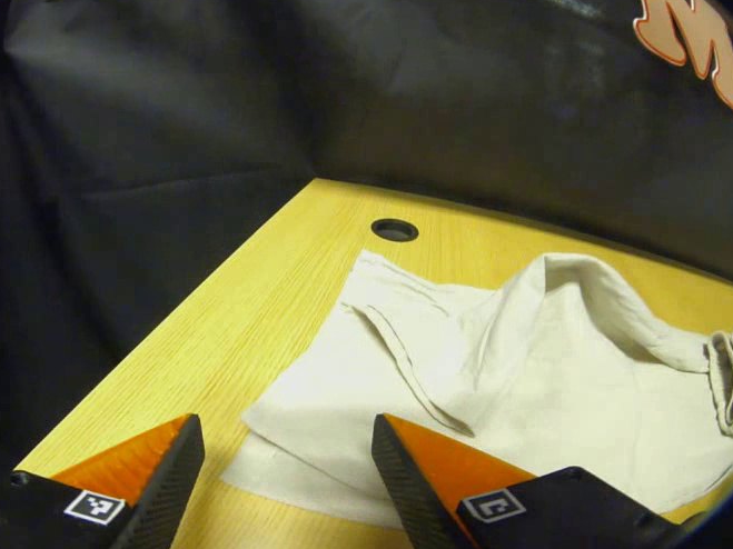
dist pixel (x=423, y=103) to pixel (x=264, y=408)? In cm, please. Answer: 43.4
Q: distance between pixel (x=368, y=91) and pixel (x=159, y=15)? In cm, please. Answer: 32.8
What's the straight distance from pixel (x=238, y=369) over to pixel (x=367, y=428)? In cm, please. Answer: 9.9
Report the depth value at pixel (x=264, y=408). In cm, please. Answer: 19.1
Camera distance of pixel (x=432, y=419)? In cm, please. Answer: 20.2
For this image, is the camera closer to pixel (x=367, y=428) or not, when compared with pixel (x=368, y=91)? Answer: Yes.
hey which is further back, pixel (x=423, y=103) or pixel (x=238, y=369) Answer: pixel (x=423, y=103)
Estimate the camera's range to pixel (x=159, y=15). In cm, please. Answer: 30.2
